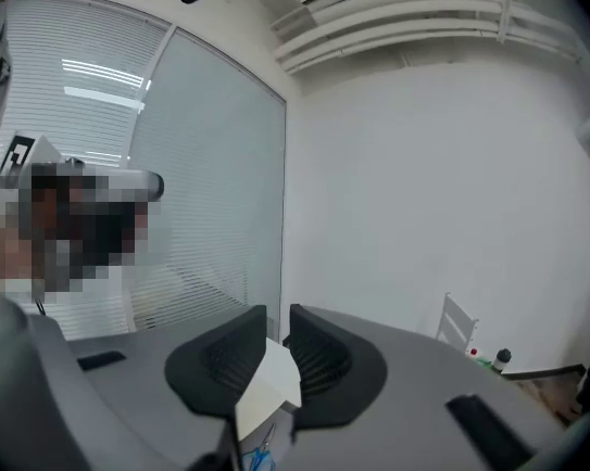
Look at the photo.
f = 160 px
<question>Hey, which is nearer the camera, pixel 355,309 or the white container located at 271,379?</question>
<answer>white container located at 271,379</answer>
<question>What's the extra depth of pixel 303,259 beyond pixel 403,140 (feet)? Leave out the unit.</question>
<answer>1.5</answer>
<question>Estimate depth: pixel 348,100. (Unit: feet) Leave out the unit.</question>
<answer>3.9</answer>
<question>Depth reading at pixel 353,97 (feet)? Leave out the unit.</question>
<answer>3.8</answer>
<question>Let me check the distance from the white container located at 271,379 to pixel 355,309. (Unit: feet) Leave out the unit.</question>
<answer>3.3</answer>
